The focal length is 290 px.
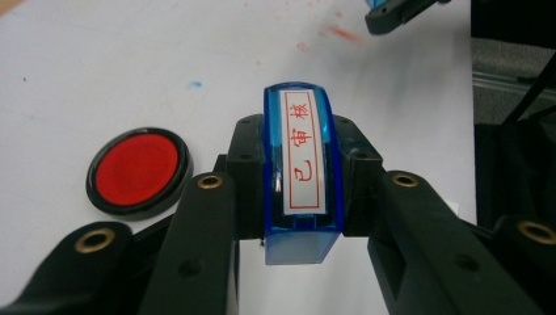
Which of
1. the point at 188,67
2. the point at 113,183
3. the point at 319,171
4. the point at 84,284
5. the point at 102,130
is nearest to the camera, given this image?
the point at 84,284

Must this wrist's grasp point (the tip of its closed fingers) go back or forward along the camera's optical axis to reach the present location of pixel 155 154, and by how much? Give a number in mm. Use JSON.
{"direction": "forward", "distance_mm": 89}

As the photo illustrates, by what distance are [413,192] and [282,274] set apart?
11.2 centimetres

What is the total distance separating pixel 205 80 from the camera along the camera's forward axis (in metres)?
0.253

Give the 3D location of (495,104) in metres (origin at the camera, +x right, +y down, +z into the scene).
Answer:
(0.897, -0.222, 1.168)

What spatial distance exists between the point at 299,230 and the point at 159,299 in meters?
0.047

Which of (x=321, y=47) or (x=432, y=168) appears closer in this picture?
(x=432, y=168)

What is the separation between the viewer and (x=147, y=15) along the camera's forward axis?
31.5cm

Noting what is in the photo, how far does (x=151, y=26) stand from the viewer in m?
0.302

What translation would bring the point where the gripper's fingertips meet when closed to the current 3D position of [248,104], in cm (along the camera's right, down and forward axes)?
(-2.9, -4.0, 12.8)

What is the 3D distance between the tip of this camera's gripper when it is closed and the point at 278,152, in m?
0.020

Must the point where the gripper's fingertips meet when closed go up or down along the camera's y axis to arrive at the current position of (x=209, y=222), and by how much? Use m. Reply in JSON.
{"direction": "down", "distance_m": 0.019}

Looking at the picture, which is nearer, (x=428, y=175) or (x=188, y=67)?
(x=428, y=175)

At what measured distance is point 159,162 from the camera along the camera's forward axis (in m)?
0.193

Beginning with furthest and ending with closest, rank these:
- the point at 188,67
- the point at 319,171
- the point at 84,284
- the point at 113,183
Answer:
the point at 188,67
the point at 113,183
the point at 319,171
the point at 84,284

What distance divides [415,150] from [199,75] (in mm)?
190

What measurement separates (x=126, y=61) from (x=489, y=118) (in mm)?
1312

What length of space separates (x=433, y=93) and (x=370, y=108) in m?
0.056

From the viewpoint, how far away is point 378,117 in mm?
223

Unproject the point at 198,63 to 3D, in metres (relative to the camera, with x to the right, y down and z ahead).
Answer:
(-0.075, -0.088, 0.266)

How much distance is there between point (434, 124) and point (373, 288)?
133 mm

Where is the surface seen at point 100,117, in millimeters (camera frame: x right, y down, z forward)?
(-147, -33, 234)

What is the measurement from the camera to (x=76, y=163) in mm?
210

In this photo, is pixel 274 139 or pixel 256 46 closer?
pixel 274 139

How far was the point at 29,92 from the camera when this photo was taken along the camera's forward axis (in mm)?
254

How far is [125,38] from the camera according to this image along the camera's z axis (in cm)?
29.2

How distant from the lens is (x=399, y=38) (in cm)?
27.5
